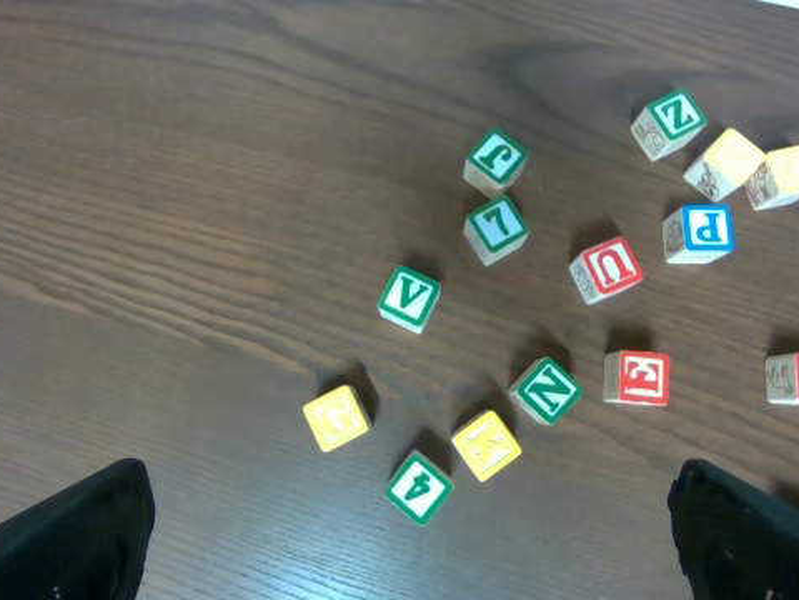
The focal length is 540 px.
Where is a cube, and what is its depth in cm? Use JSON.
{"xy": [496, 230], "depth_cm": 33.9}
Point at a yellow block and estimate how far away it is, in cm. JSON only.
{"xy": [333, 414], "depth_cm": 32.0}
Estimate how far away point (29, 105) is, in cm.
40.0
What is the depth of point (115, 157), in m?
0.389
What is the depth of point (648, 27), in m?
0.399
